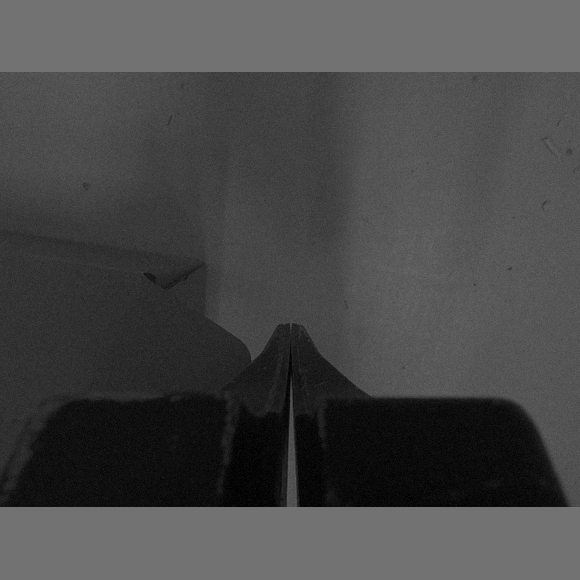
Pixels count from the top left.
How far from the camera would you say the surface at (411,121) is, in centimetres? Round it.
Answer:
About 15 cm from the camera.
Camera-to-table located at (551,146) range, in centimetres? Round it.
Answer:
That's 14 cm.
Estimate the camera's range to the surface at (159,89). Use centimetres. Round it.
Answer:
It's roughly 16 cm from the lens.
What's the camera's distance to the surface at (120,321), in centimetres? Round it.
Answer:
Around 13 cm.
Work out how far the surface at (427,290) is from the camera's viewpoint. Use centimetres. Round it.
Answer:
Approximately 17 cm.
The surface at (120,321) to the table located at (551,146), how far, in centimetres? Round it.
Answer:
That's roughly 18 cm.
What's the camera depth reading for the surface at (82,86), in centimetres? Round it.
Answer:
17 cm or so.
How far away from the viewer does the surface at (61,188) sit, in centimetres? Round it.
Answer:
Estimated at 18 cm.
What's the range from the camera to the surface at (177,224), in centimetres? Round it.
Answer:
Looks like 18 cm.
